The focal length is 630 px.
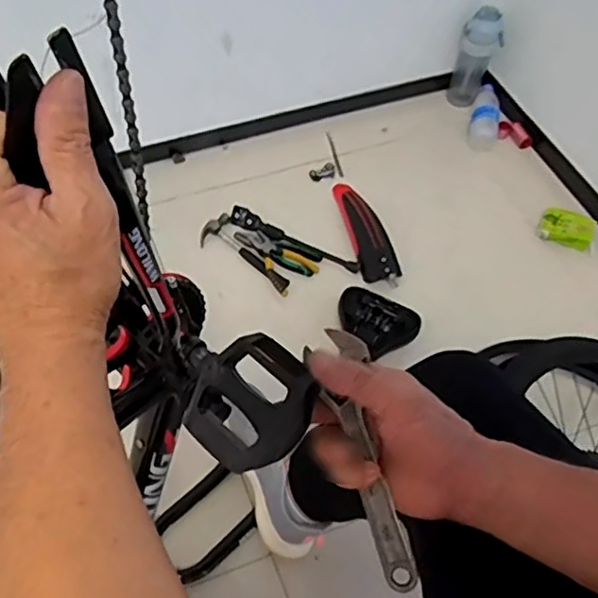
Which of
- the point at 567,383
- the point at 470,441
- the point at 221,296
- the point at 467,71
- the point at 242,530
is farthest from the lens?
the point at 467,71

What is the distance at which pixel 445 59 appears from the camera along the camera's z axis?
1640mm

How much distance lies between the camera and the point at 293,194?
1485 millimetres

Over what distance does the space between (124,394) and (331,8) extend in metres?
1.14

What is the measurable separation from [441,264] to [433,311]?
0.478 ft

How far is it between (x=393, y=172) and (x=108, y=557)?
1.35 meters

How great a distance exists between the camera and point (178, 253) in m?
1.35

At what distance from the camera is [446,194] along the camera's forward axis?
4.848 ft

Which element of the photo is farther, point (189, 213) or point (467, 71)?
point (467, 71)

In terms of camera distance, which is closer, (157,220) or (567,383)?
(567,383)

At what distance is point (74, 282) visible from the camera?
28.9 centimetres

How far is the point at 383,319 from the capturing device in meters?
1.21

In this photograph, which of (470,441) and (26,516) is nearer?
(26,516)

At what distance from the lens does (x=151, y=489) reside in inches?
28.67

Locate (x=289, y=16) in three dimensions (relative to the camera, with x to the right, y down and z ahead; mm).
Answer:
(-23, -612, 1409)

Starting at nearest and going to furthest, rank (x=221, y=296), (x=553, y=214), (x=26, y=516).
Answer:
(x=26, y=516) → (x=221, y=296) → (x=553, y=214)

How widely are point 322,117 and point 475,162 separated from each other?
0.38 meters

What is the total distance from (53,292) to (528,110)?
1.62 metres

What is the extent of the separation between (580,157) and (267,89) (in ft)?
2.38

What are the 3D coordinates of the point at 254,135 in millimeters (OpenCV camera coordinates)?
(-109, -393, 1544)

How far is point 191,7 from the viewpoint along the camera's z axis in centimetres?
127.4

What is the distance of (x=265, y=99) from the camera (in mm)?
1507

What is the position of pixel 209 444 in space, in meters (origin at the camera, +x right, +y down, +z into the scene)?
(-0.067, 0.108, 0.459)
